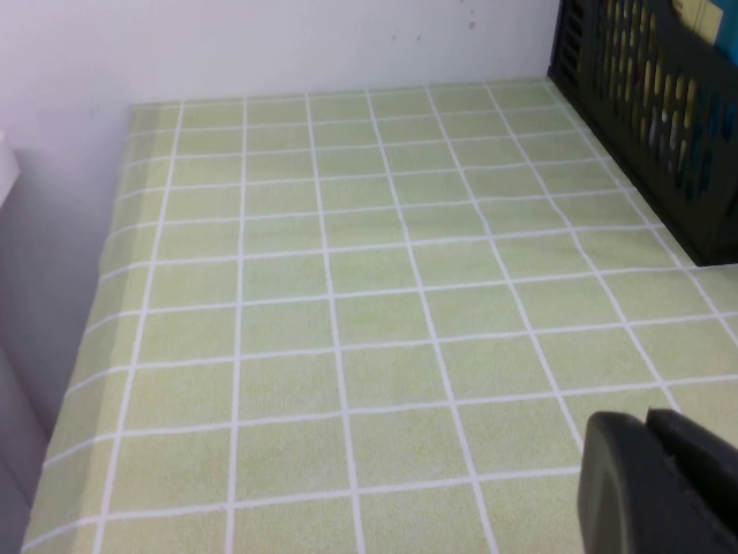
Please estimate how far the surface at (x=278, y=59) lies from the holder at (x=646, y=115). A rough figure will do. 27 centimetres
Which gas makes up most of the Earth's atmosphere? Nitrogen
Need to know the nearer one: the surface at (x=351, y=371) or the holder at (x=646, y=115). the surface at (x=351, y=371)
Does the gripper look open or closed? It looks closed
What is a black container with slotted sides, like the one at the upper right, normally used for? It is normally used for holding or storing things.
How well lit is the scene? The scene is brightly and fairly evenly lit.
